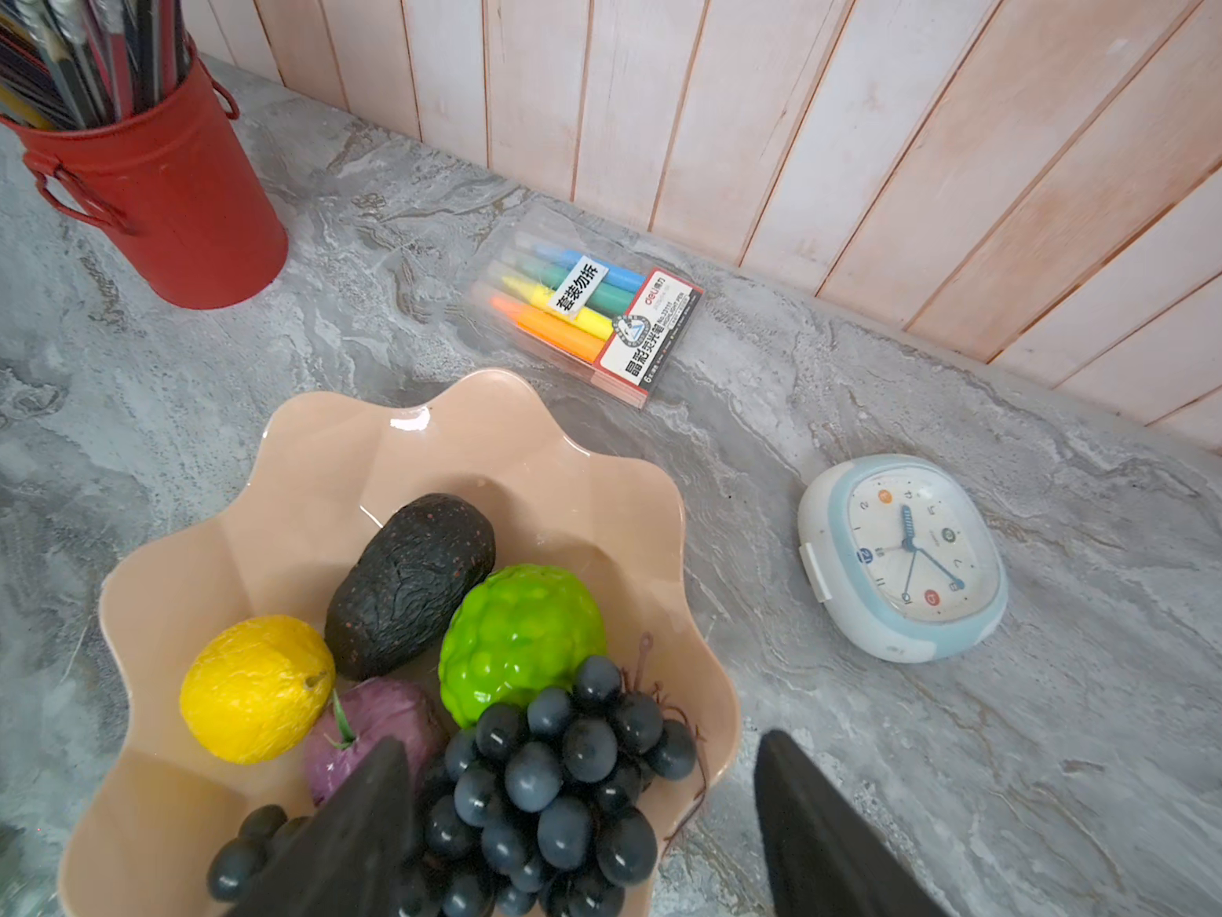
Operator: If you moved each item into the custom-cut foam slot meant for the other, which would drop in easily, the white clock or the yellow ball at <257, 685>?
Robot: the yellow ball
Operator: Which way would you flick the white clock, left or right from the camera's view, to widen its gap to the bumpy lime-green ball at <529, 626>?
Robot: right
Operator: To look directly at the yellow ball at <257, 685>, should a person sharing the camera's viewpoint turn right or left?
Robot: left
Operator: Using only one horizontal arrow key, which one, right or left, walks a crosshair from the dark avocado onto the white clock?
Robot: right
Operator: If someone claimed the yellow ball at <257, 685> is smaller than the white clock, would they be in error?
Robot: no
Operator: Taking horizontal pixel position as a number rising toward the right, does the bumpy lime-green ball at <529, 626> score lower than the yellow ball at <257, 685>?
Robot: no
